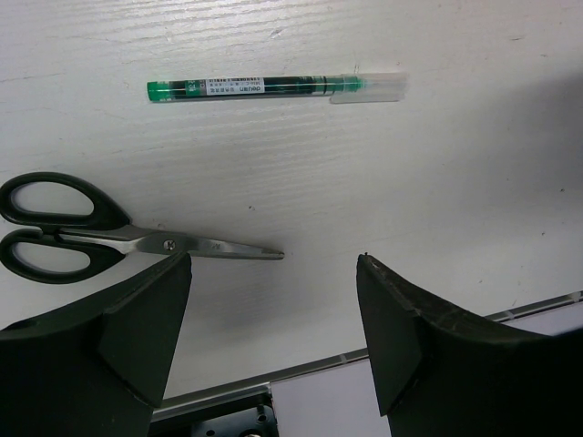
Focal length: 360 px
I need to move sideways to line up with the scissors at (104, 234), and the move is 9.6 centimeters to the left.
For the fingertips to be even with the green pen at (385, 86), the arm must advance 10.9 centimeters.
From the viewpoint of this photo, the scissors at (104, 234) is 19.9 centimeters away.
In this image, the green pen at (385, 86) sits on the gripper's right.
